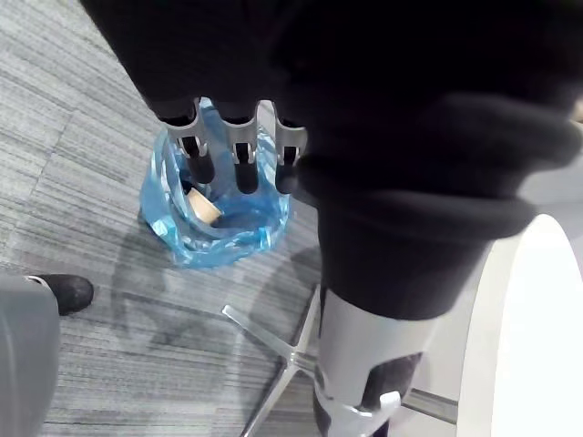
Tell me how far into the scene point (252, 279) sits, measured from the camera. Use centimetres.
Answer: 70.0
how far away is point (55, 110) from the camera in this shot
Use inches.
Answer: 19.1
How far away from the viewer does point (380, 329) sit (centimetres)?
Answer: 6.1
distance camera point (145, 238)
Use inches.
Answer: 21.9
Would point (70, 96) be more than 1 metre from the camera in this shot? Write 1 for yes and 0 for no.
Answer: 0
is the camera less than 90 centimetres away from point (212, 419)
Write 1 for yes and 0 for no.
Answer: 1
